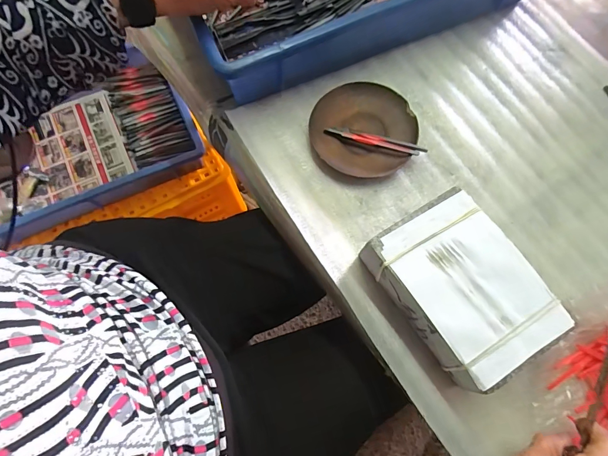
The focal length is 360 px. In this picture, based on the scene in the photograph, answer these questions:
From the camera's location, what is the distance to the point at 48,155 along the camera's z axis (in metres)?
0.721

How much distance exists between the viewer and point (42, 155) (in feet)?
2.366

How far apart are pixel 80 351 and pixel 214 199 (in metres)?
0.570

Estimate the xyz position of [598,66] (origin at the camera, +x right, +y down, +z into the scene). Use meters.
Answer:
(0.358, -0.196, 0.434)

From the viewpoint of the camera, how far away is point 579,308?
0.310 meters

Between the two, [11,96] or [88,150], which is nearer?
[11,96]

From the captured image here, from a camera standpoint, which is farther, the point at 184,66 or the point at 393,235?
the point at 184,66

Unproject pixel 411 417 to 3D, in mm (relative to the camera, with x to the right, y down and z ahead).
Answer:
(244, 429, 815)

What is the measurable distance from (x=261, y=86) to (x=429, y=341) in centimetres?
30.9

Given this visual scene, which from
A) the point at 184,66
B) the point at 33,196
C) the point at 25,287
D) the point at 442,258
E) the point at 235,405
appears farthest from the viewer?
the point at 33,196

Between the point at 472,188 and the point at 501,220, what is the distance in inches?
1.76

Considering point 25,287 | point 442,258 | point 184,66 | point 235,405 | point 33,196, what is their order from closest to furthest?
1. point 25,287
2. point 442,258
3. point 235,405
4. point 184,66
5. point 33,196

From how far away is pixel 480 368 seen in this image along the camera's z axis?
0.274m

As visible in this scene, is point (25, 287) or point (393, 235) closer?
point (25, 287)

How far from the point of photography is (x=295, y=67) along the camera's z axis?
38.9 cm

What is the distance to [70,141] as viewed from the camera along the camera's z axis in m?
0.737

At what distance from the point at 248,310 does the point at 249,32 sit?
34.1 centimetres

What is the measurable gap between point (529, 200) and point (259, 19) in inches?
14.98

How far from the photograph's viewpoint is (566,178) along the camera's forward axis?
38.5 cm

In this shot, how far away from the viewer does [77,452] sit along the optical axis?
185 mm

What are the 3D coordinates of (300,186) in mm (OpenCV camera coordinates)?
(-3, -44, 382)

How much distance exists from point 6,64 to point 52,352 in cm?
23.6

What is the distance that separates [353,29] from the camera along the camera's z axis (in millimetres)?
373
